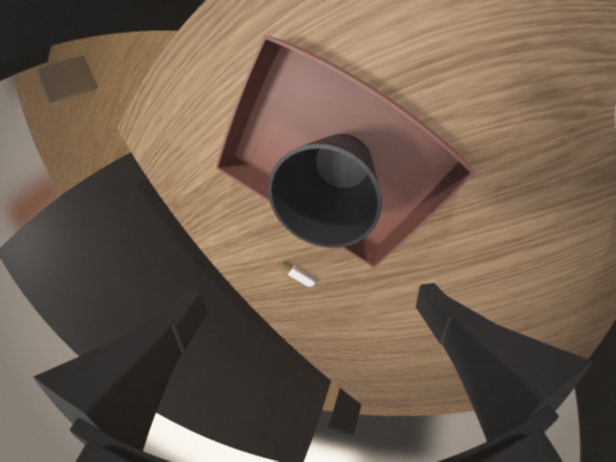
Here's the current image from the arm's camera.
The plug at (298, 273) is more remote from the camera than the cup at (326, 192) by 0.104 m.
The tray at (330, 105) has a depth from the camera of 0.207 m.
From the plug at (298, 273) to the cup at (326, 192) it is 0.150 m.
